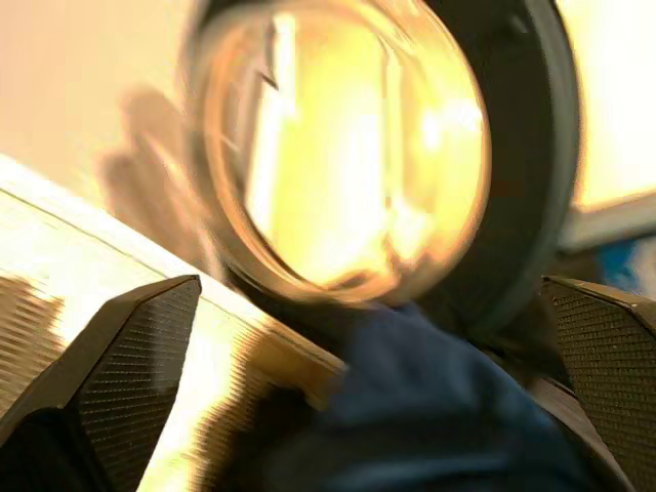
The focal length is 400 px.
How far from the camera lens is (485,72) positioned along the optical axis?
25.3cm

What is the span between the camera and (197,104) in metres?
0.32

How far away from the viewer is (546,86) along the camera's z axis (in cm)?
23.5

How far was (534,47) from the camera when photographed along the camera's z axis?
0.23 meters

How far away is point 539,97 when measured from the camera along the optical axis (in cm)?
23.9

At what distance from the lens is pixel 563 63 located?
0.756ft

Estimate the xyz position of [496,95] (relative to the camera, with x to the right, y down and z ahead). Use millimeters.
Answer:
(109, -98, 254)

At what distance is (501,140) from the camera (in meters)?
0.26

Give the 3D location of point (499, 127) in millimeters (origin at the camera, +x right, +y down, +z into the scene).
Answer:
(113, -79, 259)

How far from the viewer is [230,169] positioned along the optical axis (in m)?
0.34

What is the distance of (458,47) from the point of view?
0.848ft
